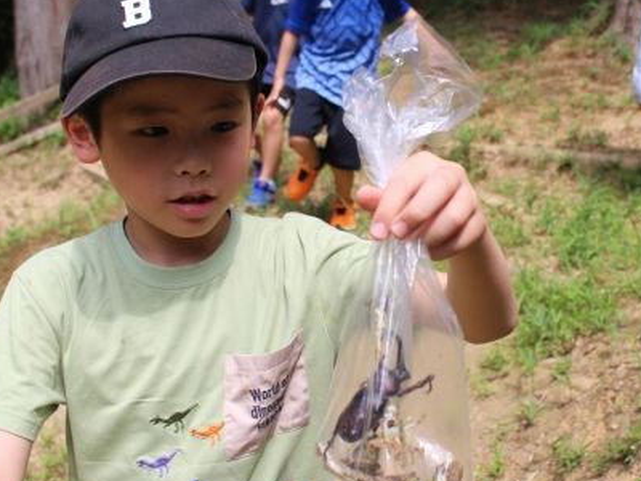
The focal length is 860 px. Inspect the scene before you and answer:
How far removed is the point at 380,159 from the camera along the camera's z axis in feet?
4.40

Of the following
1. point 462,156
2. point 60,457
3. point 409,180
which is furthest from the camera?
point 462,156

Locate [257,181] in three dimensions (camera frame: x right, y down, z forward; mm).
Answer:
(-383, -360, 5347)

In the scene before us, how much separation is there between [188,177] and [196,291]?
0.70ft

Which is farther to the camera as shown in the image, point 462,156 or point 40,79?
point 40,79

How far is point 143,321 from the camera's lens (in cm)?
149

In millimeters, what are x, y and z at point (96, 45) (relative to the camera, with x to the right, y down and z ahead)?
(-346, -304, 1376)

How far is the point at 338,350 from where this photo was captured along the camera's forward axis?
1.51m

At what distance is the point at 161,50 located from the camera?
133 cm

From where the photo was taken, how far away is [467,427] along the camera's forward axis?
138 centimetres

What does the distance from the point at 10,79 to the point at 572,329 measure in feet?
31.9

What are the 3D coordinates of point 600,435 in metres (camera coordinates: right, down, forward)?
(0.98, 0.69, 2.99)

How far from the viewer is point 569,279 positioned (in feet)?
12.7

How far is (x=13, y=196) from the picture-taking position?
7403mm

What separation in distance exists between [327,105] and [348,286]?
3.33m

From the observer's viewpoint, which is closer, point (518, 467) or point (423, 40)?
point (423, 40)

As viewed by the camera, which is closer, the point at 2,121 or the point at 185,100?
the point at 185,100

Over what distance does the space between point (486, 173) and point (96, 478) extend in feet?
13.2

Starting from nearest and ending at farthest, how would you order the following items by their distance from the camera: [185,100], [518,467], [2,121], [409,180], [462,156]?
[409,180], [185,100], [518,467], [462,156], [2,121]

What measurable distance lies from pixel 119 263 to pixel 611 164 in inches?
156

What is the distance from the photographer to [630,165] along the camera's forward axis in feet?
15.9

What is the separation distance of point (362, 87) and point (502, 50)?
687cm

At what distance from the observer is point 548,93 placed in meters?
6.39
